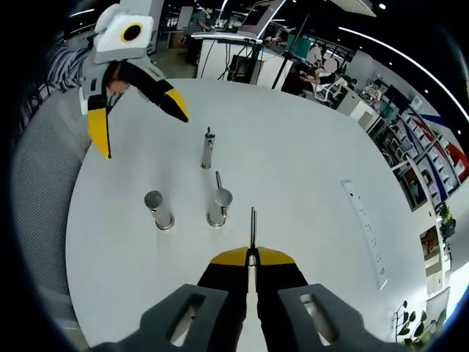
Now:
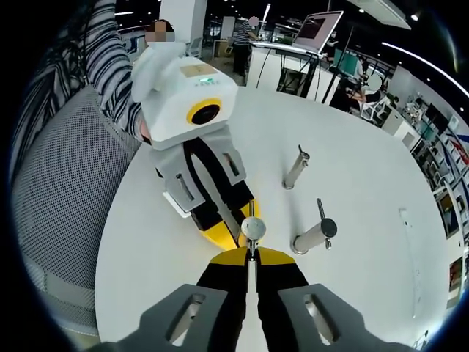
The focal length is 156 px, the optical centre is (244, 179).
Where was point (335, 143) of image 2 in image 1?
[267, 122]
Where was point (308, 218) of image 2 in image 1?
hidden
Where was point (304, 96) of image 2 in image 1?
[247, 81]
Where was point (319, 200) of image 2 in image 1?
[219, 174]
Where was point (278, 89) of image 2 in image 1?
[229, 76]
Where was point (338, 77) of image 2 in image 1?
[291, 61]
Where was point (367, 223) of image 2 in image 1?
[299, 195]
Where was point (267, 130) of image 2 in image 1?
[195, 118]
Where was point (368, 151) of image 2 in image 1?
[306, 127]
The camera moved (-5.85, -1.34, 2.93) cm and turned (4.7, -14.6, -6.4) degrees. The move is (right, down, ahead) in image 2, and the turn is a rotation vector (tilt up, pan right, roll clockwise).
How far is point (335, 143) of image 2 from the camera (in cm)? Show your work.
Same point in image 1: (267, 122)
Lens distortion: too large to triangulate
Depth ≈ 32.3 cm
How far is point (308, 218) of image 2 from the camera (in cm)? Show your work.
Same point in image 1: hidden, so can't triangulate
Depth ≈ 19.5 cm
